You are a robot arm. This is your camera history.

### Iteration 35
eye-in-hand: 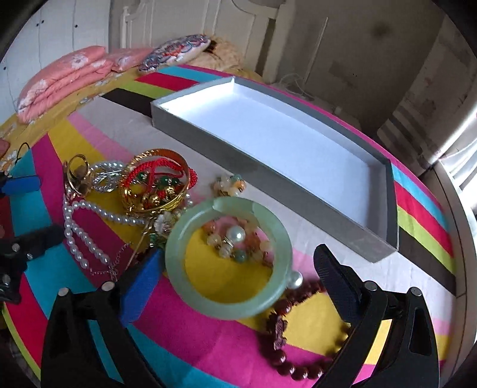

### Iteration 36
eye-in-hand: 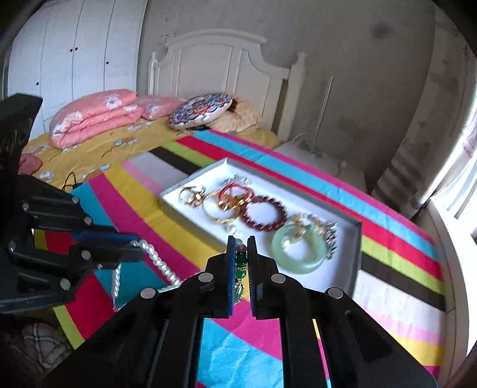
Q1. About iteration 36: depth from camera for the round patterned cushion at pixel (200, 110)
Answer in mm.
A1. 834 millimeters

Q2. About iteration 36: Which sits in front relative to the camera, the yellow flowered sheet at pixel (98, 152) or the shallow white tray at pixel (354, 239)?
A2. the shallow white tray

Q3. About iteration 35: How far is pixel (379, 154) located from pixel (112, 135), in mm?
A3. 373 millimeters

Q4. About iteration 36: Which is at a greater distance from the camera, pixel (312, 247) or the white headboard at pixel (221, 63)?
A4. the white headboard at pixel (221, 63)

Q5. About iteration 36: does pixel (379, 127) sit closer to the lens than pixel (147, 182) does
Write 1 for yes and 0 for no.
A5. 0

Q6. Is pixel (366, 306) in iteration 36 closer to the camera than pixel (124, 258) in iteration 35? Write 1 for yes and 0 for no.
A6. 0

